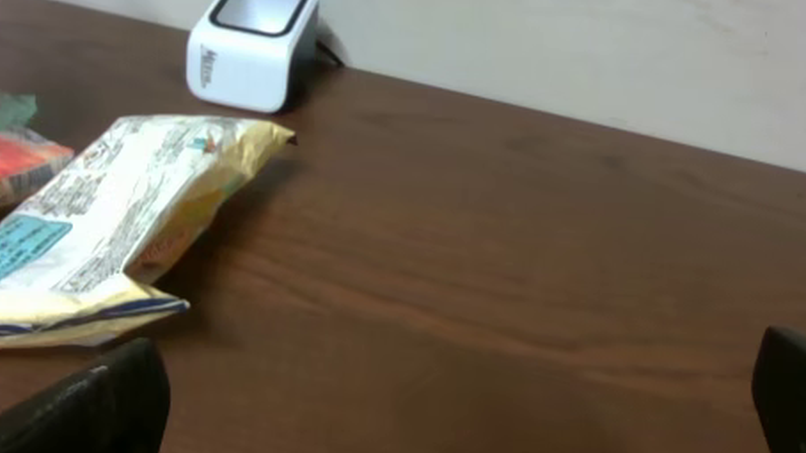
Query: Consider two claims. First: the packet seen at <36, 288> is farther from the lens than the white barcode scanner. Second: the white barcode scanner is farther from the lens than the packet seen at <36, 288>. Which one is correct, the second claim or the first claim?
Result: the second claim
Query: Suppose a robot drags the packet seen at <36, 288> a little to the right. Relative to the image, is that away from the centre or toward the centre?
Result: toward the centre
Query: Is it false that the white barcode scanner sits left of the photo's centre?
Result: no
Query: With one ping from a sonar on the camera, would it pick up the echo off the white barcode scanner before the one off the packet seen at <36, 288>?
Result: no
Query: Which side should I shove the white barcode scanner from, left or right, so it slides out of the frame across the closer side edge?
Result: right
